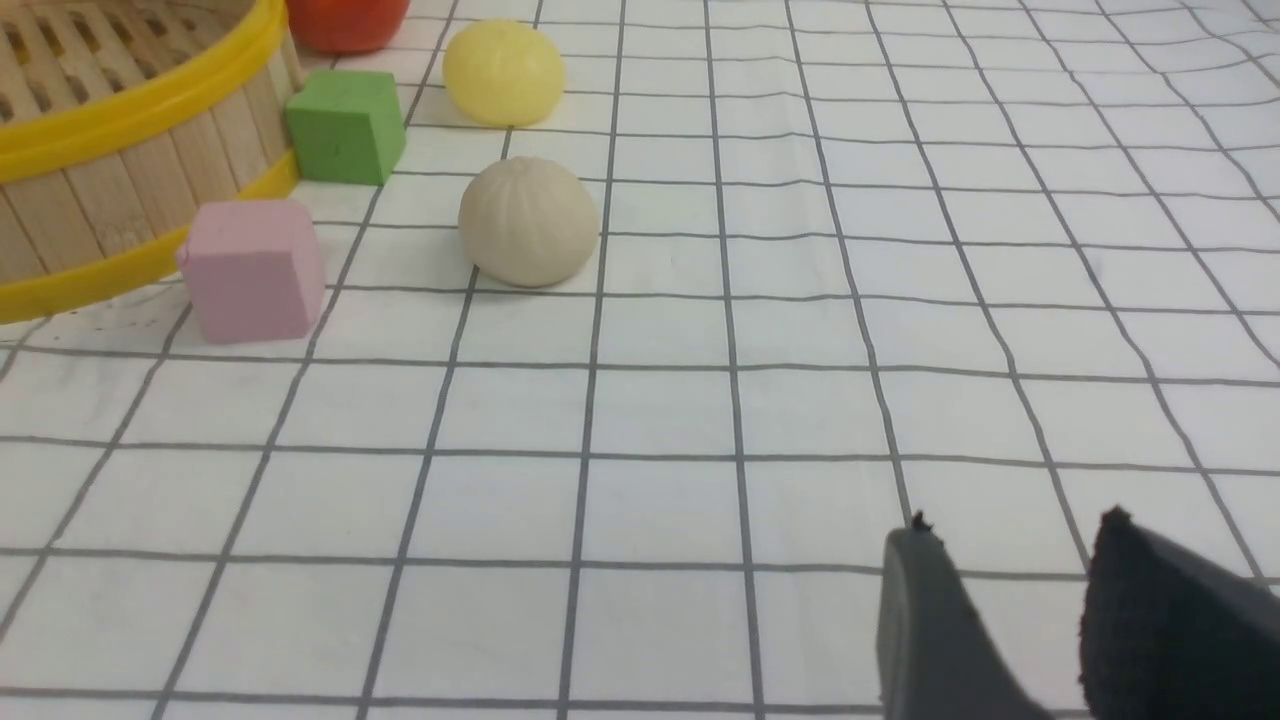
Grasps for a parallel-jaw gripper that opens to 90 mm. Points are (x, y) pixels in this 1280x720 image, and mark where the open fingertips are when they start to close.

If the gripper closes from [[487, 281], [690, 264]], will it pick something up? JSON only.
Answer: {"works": false, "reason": "slips"}

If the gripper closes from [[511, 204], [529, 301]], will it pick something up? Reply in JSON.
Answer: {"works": true}

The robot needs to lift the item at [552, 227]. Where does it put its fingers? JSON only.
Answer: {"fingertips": [[433, 266], [632, 244]]}

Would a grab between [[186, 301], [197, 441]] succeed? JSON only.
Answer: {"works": false, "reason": "slips"}

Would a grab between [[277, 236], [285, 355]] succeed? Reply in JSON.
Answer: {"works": true}

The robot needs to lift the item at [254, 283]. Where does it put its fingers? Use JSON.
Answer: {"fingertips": [[180, 299], [355, 287]]}

